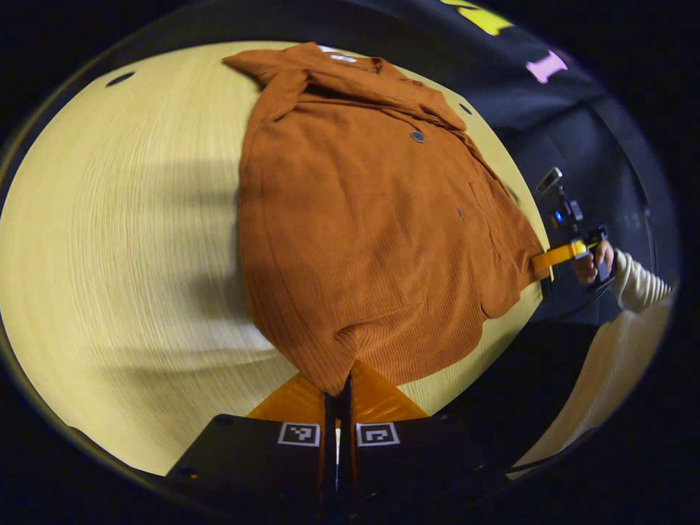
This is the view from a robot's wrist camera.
(1) Checking: how far is the spot at (208, 389) from my camera right now? Roughly is fine.
Solution: 118 millimeters
(2) distance camera the spot at (189, 394)
Roughly is fine.
Solution: 109 millimeters
(3) Estimate the distance between the camera and the spot at (200, 273). Roughly is fine.
Solution: 134 millimeters
(4) Say the depth of the spot at (203, 281). Roughly is fine.
Solution: 134 millimeters
(5) Could you check if the spot at (240, 394) is closer to the camera than 50 millimeters? True or false?
Solution: False
